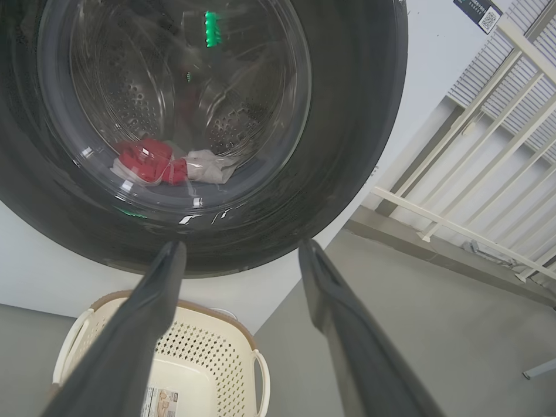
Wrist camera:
Guess how far point (119, 263) is from the lens. Use millimeters. No need to be exact.
approx. 373 mm

Along the viewing direction, how far away is point (381, 49) in millimeters? No need to be exact.
approx. 290 mm

Checking: how far is point (355, 148) from my camera right now in millimeters? No need to be exact.
approx. 353 mm

between point (55, 268) and point (85, 71) which is further from camera
point (55, 268)

Give me the depth of point (10, 57). Use millimeters. No need to be exact.
approx. 238 mm

If you stretched a string from point (355, 148) straight to point (85, 71), how long would it be in millimeters? No need to be exact.
approx. 362 mm

